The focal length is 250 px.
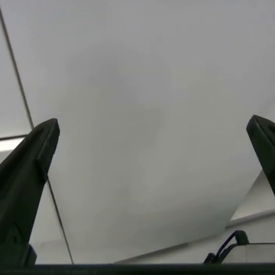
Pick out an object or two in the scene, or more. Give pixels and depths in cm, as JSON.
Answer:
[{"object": "closed door", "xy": [146, 77], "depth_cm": 25.4}]

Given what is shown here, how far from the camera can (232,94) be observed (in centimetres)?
29.8

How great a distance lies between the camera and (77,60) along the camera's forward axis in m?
0.224

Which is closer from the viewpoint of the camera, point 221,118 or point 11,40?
point 11,40

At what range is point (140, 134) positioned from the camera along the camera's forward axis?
0.304 meters

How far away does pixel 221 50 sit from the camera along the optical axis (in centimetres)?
25.5

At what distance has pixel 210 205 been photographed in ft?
1.608

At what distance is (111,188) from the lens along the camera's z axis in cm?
36.1

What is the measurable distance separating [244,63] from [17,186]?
0.860 feet

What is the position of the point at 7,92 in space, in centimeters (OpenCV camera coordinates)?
(-11.7, -4.0, 22.8)

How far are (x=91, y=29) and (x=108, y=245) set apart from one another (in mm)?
400

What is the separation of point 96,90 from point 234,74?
153 mm

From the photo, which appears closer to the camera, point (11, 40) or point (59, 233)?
point (11, 40)

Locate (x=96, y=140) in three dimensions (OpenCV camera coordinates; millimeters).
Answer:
(-47, 3, 293)

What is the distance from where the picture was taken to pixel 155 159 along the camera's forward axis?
0.343 metres

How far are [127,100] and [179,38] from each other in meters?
0.079

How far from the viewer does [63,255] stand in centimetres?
46.1

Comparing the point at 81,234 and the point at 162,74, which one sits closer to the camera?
the point at 162,74
